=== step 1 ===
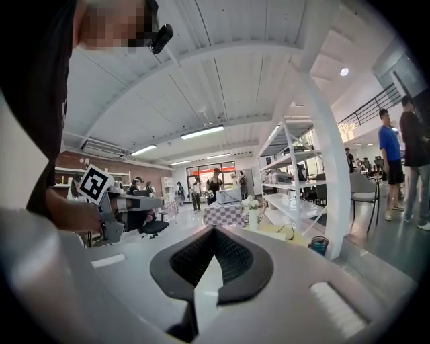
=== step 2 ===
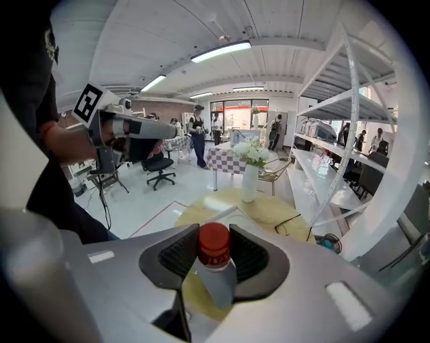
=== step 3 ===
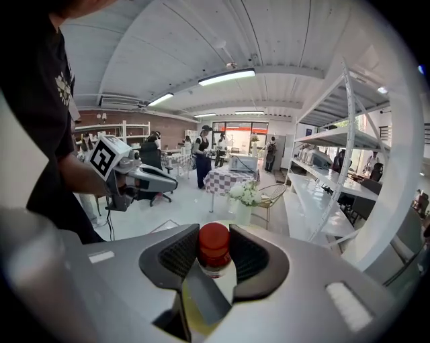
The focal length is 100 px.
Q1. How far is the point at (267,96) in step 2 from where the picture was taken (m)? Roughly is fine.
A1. 3.9 m

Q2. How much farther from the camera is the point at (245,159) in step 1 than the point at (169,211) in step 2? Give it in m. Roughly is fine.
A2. 3.6 m

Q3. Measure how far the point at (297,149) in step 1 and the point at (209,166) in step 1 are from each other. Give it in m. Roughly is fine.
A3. 5.7 m

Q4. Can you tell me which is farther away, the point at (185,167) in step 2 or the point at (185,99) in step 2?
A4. the point at (185,99) in step 2

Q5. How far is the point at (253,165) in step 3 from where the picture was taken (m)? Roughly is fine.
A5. 1.5 m

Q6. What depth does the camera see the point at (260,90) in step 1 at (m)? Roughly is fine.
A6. 1.6 m

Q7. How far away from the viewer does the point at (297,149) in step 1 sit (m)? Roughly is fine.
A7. 5.3 m

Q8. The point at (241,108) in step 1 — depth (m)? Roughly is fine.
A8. 2.2 m

